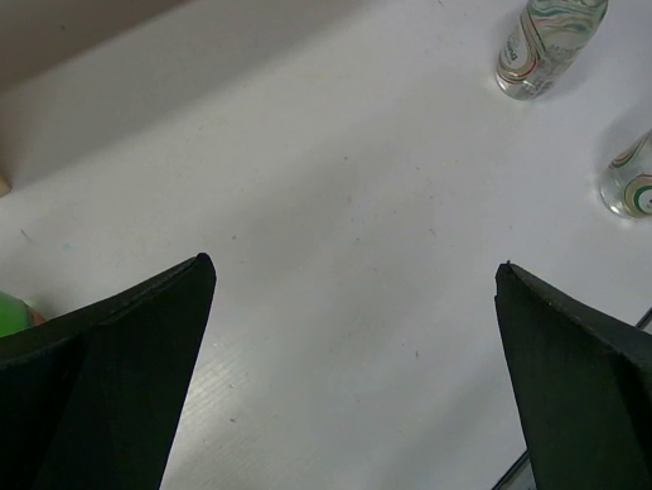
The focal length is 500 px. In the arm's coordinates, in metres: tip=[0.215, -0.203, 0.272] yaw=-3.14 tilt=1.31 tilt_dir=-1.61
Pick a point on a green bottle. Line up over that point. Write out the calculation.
Green bottle: at (0, 316)
Where the gripper would land: (314, 372)
Offset right in the image: about -0.198 m
Offset up in the image: about 0.018 m
Image right, in the arm's axes = (cos(yaw), sin(yaw)) = (cos(-3.14), sin(-3.14)) = (-1.000, -0.002)
Image up, in the arm's axes = (-sin(yaw), cos(yaw)) = (0.002, -1.000)
Move = offset right * image right + offset up * image up = -0.198 * (-1.000, -0.002) + 0.018 * (0.002, -1.000) = (0.198, -0.018) m
Target = tip + move = (0.215, -0.203) + (0.198, -0.018) = (0.413, -0.221) m
Length of the move = sqrt(0.198^2 + (-0.018)^2) = 0.199 m
Lined up before the move (within 0.02 m)? 0.199 >= 0.02, so no
